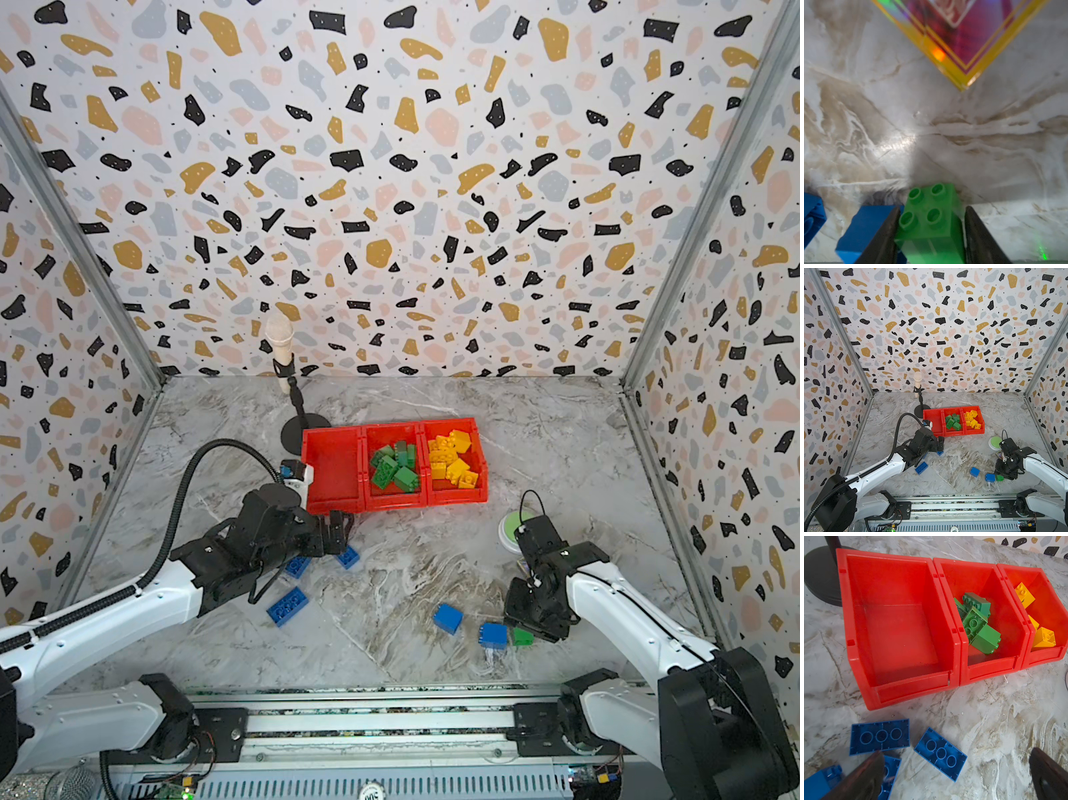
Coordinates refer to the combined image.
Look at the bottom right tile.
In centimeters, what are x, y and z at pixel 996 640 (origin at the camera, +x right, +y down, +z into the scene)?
(10.8, -4.4, 25.3)

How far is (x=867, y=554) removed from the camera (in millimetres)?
209

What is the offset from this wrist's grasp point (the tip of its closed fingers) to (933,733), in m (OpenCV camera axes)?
(-0.014, 0.026, 0.105)

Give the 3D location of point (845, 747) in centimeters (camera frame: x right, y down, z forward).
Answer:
(-10.8, 9.1, 19.3)

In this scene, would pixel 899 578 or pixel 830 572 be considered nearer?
pixel 899 578

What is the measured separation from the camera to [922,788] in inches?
7.33

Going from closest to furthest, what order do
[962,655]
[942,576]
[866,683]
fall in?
[866,683]
[962,655]
[942,576]

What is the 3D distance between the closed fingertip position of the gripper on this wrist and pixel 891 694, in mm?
119

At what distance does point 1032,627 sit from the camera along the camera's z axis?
21.6 cm

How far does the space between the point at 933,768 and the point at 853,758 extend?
0.325 ft

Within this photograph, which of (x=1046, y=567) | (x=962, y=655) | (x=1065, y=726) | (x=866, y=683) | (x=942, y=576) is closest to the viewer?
(x=866, y=683)

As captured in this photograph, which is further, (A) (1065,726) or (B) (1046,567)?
(B) (1046,567)

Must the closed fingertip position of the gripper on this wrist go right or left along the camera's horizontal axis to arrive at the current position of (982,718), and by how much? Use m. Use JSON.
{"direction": "right", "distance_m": 0.064}

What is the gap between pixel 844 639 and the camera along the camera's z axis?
0.245m

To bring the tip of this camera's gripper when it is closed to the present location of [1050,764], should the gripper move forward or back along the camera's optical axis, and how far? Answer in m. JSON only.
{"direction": "back", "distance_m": 0.024}

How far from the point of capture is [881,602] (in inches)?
10.75

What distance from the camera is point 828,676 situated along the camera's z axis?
0.221 metres

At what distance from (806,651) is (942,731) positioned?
213 millimetres

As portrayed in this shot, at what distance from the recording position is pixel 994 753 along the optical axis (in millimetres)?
214

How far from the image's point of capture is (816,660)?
0.227m

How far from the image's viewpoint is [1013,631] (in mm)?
236

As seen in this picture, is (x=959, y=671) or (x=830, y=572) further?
(x=830, y=572)

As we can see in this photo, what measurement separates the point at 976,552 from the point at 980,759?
46.8cm

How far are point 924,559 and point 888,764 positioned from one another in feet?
0.851

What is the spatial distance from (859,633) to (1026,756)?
0.965 feet

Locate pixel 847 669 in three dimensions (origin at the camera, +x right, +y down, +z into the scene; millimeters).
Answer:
(-122, 3, 229)

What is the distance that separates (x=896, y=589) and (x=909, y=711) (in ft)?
0.602
